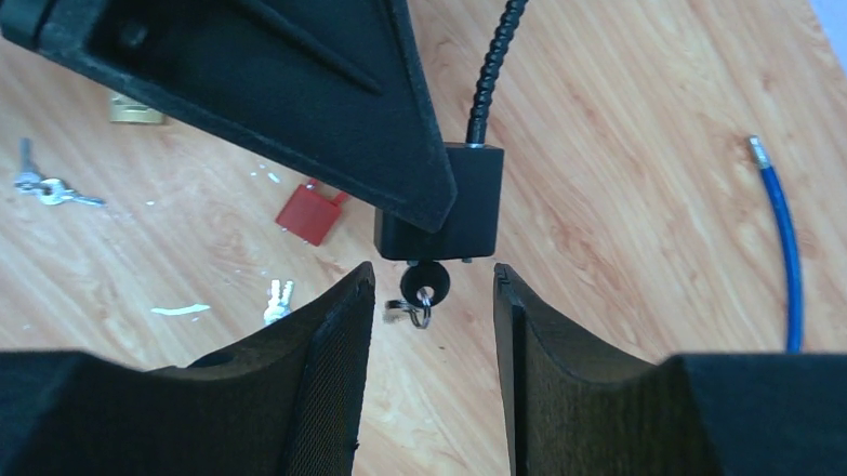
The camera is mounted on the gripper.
TCP to the silver key at <55, 194> along tool axis: 4.5 inches
the silver key at <55, 194> horizontal side vs hand: left
